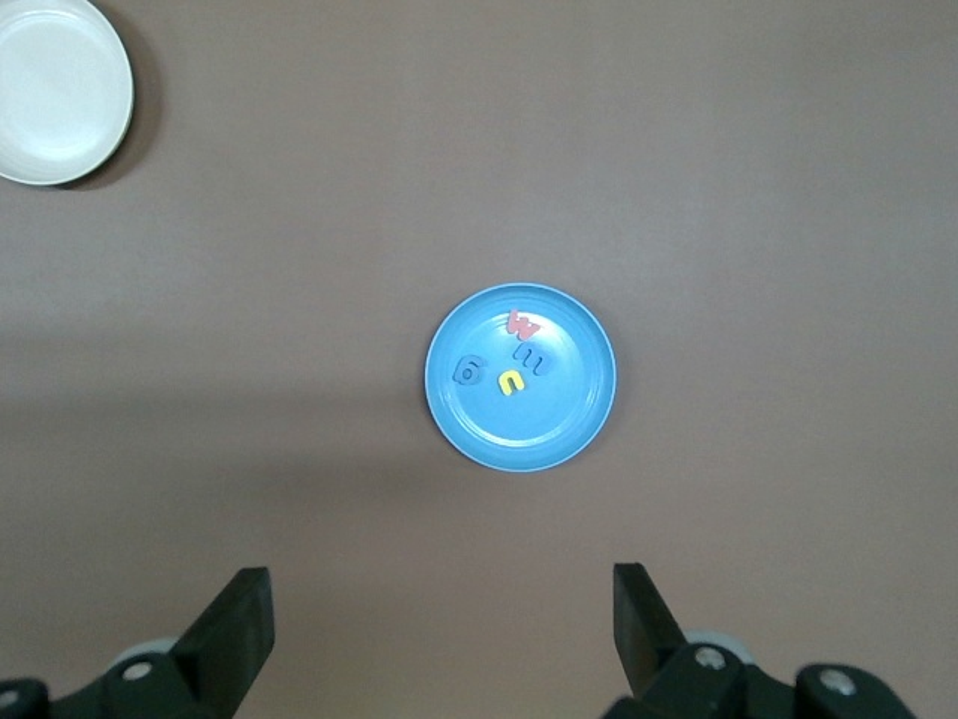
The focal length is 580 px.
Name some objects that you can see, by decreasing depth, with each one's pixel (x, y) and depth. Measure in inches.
1. blue plate: [520, 376]; 24.3 in
2. blue letter: [539, 363]; 24.2 in
3. red letter: [517, 324]; 24.1 in
4. white plate: [66, 78]; 23.7 in

